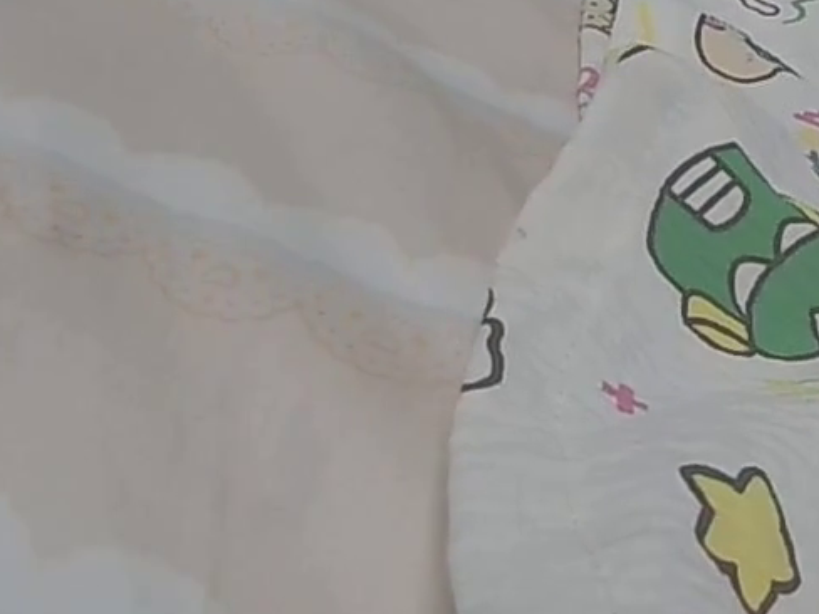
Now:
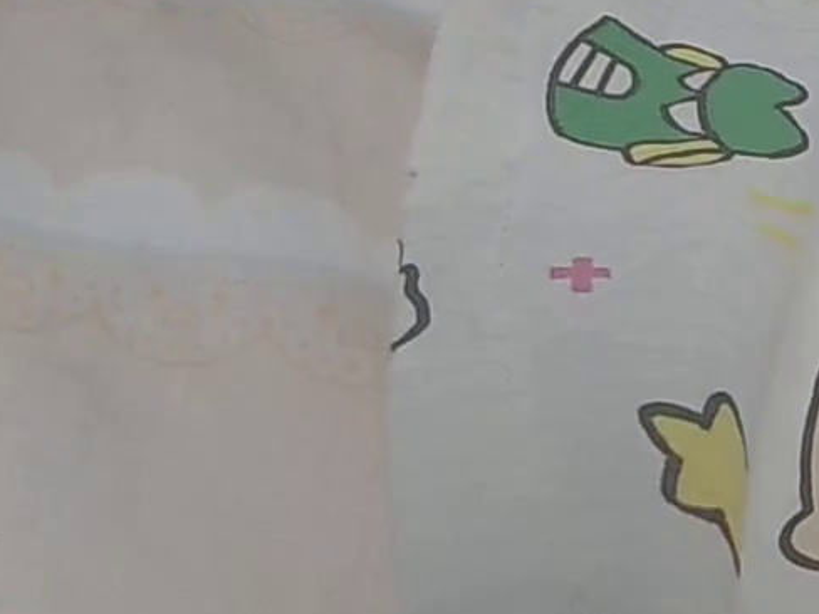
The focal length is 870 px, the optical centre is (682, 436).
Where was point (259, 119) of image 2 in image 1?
[137, 434]
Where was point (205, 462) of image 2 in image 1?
out of view
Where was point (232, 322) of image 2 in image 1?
out of view
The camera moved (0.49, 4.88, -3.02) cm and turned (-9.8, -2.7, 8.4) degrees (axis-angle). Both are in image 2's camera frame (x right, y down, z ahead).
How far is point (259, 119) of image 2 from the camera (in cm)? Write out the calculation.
Match in image 1: (137, 434)
Lens distortion: too large to triangulate
Depth by eye ≈ 14.3 cm
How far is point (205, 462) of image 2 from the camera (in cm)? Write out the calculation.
Match in image 1: out of view, so can't triangulate
Depth by eye ≈ 11.2 cm
